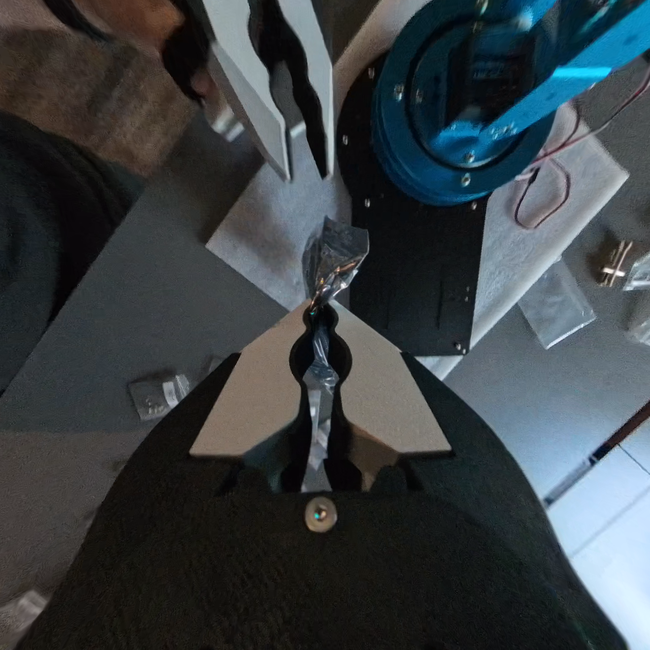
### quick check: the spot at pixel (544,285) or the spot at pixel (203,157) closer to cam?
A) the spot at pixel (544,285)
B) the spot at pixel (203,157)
B

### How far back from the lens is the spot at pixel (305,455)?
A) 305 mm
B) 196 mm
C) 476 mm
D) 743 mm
A

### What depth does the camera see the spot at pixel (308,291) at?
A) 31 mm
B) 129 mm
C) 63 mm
B

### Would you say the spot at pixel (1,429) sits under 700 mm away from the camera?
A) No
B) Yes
B

